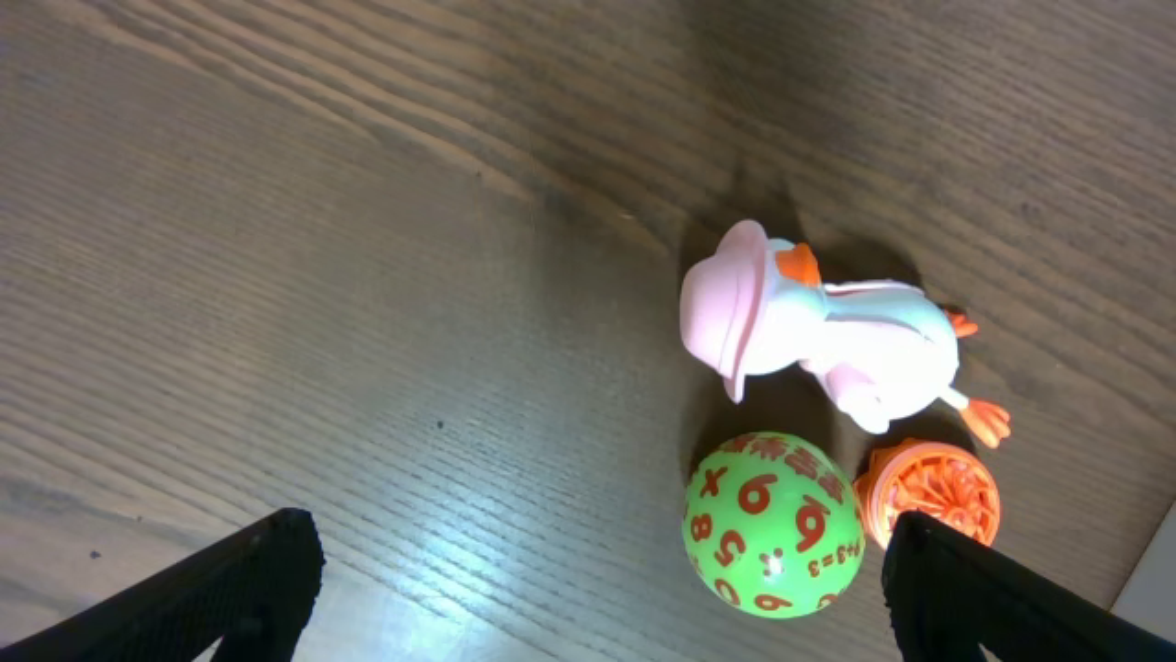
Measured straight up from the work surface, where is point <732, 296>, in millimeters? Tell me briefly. Point <732, 296> is 46 millimeters above the work surface.
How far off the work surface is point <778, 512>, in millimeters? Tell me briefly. Point <778, 512> is 63 millimeters above the work surface.
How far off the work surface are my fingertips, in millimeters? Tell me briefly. To bring its tips level with the work surface, the hand must descend 164 millimeters.
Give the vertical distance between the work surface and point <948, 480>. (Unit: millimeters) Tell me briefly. Point <948, 480> is 24 millimeters above the work surface.
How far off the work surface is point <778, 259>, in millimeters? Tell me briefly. Measured up from the work surface, point <778, 259> is at 51 millimeters.
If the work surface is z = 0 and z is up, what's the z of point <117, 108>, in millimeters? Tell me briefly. Measured up from the work surface, point <117, 108> is at 0 millimeters.
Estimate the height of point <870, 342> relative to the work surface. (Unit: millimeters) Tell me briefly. Point <870, 342> is 45 millimeters above the work surface.
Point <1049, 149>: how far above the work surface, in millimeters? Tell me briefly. Relative to the work surface, the height of point <1049, 149> is 0 millimeters.
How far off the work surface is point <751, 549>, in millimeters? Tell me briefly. Measured up from the work surface, point <751, 549> is at 63 millimeters.
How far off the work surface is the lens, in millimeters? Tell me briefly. The camera is 260 millimeters above the work surface.
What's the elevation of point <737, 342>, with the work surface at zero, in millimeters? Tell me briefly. Point <737, 342> is 44 millimeters above the work surface.
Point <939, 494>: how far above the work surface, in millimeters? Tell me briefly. Measured up from the work surface, point <939, 494> is at 24 millimeters.
